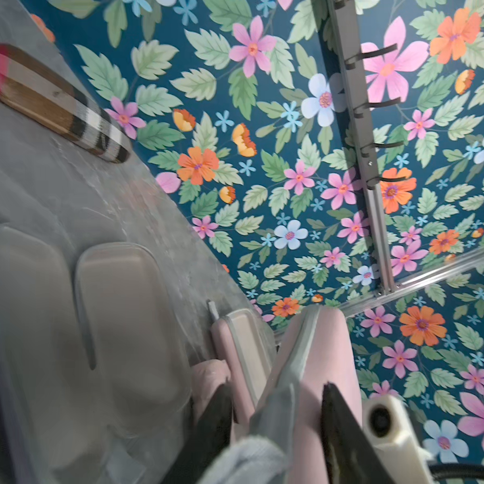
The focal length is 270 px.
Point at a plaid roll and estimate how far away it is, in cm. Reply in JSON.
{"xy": [23, 83], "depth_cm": 25.4}
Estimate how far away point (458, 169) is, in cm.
62.4
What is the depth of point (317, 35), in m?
0.424
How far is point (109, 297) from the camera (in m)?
0.293
